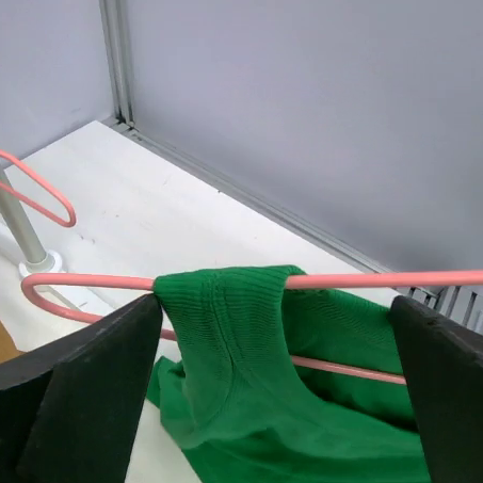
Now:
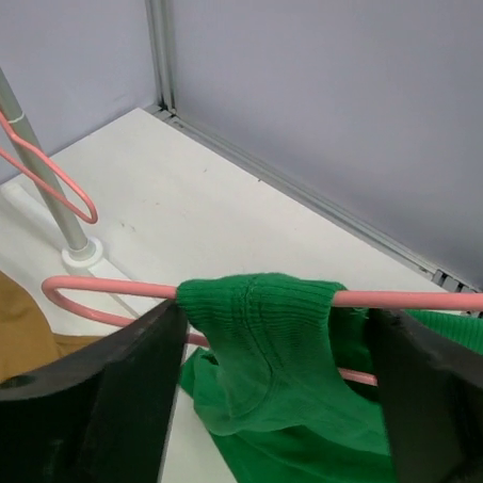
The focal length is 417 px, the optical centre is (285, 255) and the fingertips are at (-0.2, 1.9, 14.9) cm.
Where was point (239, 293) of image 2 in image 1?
[208, 279]
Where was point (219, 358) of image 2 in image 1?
[186, 357]
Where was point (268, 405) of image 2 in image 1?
[230, 405]
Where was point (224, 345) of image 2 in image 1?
[191, 338]
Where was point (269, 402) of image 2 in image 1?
[231, 402]
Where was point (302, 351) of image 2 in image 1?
[260, 338]
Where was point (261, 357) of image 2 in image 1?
[224, 348]
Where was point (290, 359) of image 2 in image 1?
[250, 349]
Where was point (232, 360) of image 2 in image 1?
[198, 356]
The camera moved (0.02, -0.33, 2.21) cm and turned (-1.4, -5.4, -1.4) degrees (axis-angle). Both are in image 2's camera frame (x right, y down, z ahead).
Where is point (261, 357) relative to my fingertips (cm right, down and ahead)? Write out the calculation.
In image 1: (224, 348)
Lens distortion: small
Corrected for the turn = (224, 348) rotated by (1.4, 5.4, 1.4) degrees = (262, 336)
Shift in y = 336 − 357 = -21 px
Pixels from centre = 336 − 255 = 81 px
Depth = (focal length × move down − pixels from centre × move ahead) ÷ shift = (417 × (-0.33) − 81 × 2.21) ÷ (-21) = (-137.61 − 179.01) ÷ (-21) = -316.62 ÷ (-21) = 15.1 cm
Right of the camera = (x − centre x) × depth ÷ focal length = (261 − 285) × 15.1 ÷ 417 = -0.9 cm
Down from the camera = (y − centre y) × depth ÷ focal length = (357 − 255) × 15.1 ÷ 417 = 3.7 cm
From the fingertips = (right, down, depth) − fingertips = (-0.9, 3.7, 15.1) − (-0.2, 1.9, 14.9) = (-0.7, 1.8, 0.2) cm
If I closed now, would that point be between the fingertips? maybe
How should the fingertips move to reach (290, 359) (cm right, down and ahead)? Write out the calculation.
In image 1: (250, 349)
Lens distortion: small
Corrected for the turn = (250, 349) rotated by (1.4, 5.4, 1.4) degrees = (287, 338)
Shift in y = 338 − 359 = -21 px
Pixels from centre = 338 − 255 = 83 px
Depth = (focal length × move down − pixels from centre × move ahead) ÷ shift = (417 × (-0.33) − 83 × 2.21) ÷ (-21) = (-137.61 − 183.43) ÷ (-21) = -321.04 ÷ (-21) = 15.3 cm
Right of the camera = (x − centre x) × depth ÷ focal length = (290 − 285) × 15.3 ÷ 417 = 0.2 cm
Down from the camera = (y − centre y) × depth ÷ focal length = (359 − 255) × 15.3 ÷ 417 = 3.8 cm
From the fingertips = (right, down, depth) − fingertips = (0.2, 3.8, 15.3) − (-0.2, 1.9, 14.9) = (0.4, 1.9, 0.4) cm
If I closed now, would that point be between the fingertips? maybe
